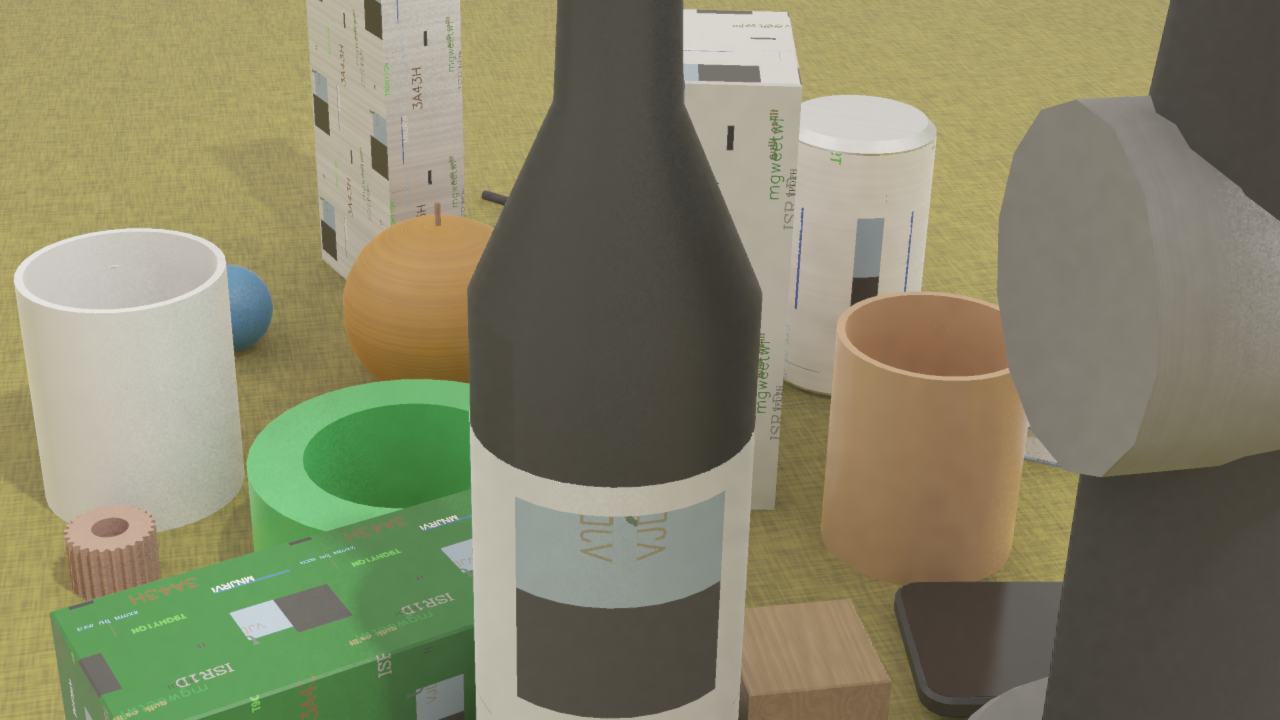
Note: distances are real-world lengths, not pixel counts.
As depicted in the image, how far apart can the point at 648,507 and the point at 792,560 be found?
0.820 feet

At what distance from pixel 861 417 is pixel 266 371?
0.971 feet

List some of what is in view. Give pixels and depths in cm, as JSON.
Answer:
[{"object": "cube", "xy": [810, 665], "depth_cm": 56.5}]

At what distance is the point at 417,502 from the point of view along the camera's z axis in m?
0.722

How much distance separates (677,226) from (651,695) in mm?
129

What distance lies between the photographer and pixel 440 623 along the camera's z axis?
545 mm

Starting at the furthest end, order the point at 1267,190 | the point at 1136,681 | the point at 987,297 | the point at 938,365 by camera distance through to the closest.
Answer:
the point at 987,297 → the point at 938,365 → the point at 1136,681 → the point at 1267,190

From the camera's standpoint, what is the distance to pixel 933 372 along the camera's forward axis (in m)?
0.721

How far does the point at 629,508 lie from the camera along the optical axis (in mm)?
457

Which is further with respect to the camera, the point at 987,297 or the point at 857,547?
the point at 987,297

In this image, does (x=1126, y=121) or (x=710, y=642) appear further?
(x=710, y=642)

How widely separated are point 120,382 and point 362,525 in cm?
13.8

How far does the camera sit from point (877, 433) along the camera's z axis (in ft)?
2.174

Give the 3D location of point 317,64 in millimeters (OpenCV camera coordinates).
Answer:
(-155, -142, 879)

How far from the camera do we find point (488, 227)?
0.794 metres

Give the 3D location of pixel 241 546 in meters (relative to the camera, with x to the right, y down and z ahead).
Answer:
(-0.152, 0.071, 0.698)

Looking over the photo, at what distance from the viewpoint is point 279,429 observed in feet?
2.236

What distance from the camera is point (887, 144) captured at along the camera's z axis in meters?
0.758
